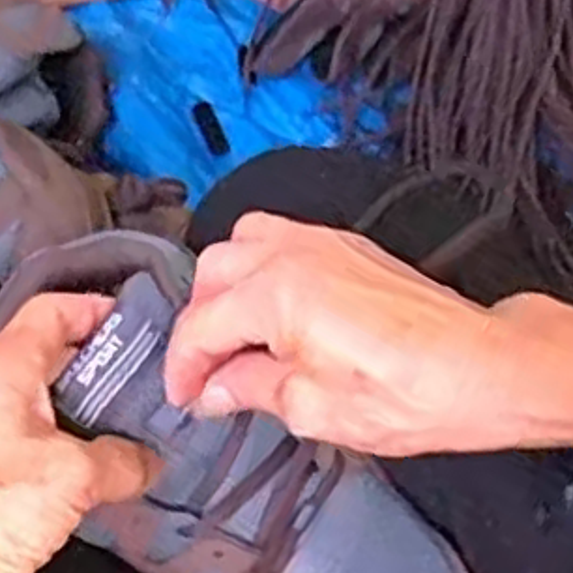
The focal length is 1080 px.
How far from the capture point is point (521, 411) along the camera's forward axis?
1.064 ft

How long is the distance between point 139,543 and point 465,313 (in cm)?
15.6

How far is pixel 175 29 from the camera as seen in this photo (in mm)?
972

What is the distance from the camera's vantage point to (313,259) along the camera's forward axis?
342mm

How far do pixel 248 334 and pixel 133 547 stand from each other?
11.5 cm

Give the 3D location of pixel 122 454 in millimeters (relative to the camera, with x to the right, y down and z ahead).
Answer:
(-55, 56, 359)

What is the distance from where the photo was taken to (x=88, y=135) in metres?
0.867

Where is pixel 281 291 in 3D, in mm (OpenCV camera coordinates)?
(-2, 1, 331)

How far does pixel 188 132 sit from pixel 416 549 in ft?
1.874

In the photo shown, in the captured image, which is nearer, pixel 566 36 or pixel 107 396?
pixel 107 396

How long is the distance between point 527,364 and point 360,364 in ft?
0.160

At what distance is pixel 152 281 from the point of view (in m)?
0.397

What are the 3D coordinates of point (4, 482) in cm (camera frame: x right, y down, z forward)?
(-8.4, 5.8, 31.8)

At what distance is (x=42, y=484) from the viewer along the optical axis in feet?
1.053

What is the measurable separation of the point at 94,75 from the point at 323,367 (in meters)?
0.597

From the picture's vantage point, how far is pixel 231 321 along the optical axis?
0.346 meters

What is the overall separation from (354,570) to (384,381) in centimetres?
11.9

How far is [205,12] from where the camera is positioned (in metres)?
0.981

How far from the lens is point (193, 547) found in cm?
40.2
